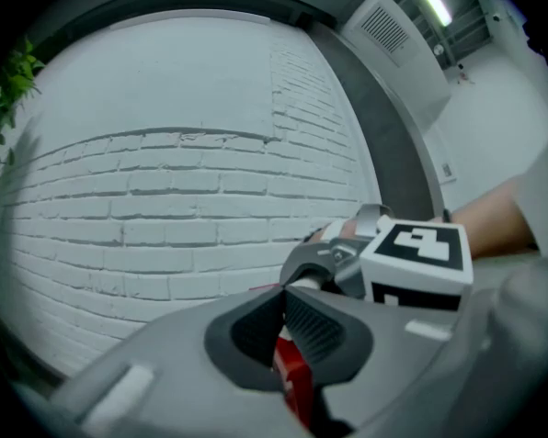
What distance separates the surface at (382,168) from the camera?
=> 48.4 centimeters
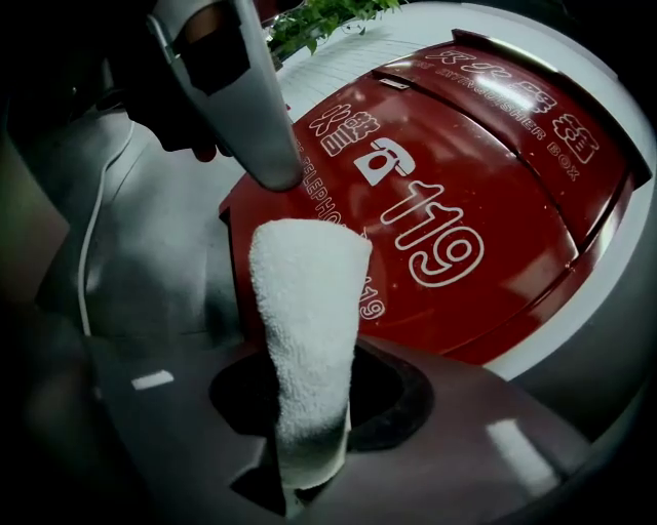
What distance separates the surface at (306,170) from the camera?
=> 15.0 centimeters
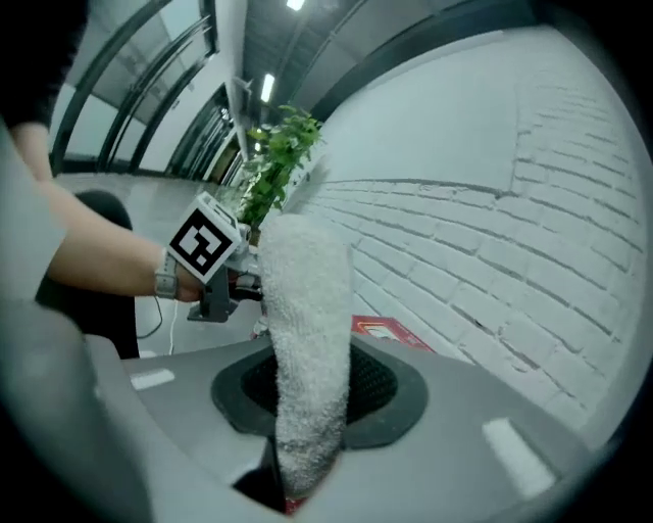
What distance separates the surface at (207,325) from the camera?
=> 66.8 centimeters
